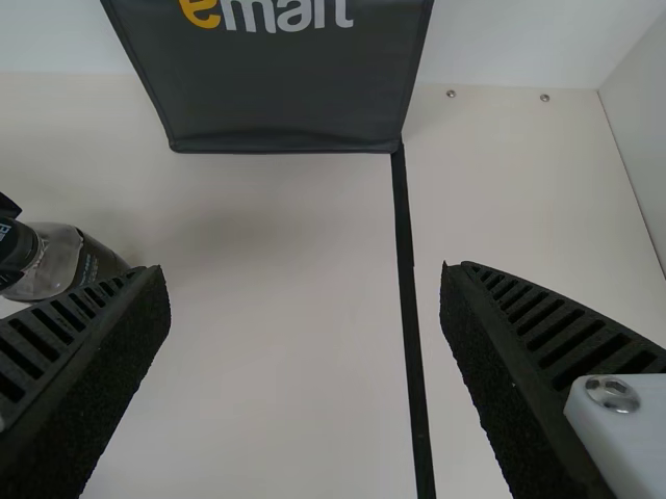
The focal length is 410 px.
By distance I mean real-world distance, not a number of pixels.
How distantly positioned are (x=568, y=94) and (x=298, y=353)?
543 millimetres

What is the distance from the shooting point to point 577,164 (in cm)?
54.4

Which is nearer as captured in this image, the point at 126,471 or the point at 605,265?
the point at 126,471

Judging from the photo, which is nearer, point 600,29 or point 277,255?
point 277,255

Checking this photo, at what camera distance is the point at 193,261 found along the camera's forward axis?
46.4cm

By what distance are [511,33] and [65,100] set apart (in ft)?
1.995

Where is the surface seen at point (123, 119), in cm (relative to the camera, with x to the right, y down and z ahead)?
(-28.5, -17.6, 54.8)

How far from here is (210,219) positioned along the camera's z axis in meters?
0.487

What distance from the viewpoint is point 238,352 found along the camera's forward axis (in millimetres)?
422

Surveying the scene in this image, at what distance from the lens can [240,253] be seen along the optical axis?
47.0 centimetres

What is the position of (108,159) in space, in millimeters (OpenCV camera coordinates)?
(-289, -115, 519)

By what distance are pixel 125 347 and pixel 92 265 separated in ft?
0.971

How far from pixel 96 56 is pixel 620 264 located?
73.3 cm

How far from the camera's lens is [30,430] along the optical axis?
6.1 centimetres

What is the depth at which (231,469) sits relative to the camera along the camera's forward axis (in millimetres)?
377

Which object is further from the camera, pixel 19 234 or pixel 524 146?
pixel 524 146

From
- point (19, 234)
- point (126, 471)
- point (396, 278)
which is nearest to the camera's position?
point (19, 234)

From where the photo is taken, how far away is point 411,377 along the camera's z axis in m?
0.419

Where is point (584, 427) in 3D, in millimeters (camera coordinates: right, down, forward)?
(38, 27, 61)

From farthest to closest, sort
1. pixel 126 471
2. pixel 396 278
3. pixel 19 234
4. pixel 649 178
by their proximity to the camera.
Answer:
1. pixel 649 178
2. pixel 396 278
3. pixel 126 471
4. pixel 19 234

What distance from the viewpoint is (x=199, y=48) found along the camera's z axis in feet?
1.258

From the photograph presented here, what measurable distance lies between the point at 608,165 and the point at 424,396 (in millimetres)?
406

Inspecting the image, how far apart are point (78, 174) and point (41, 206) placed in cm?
5.7
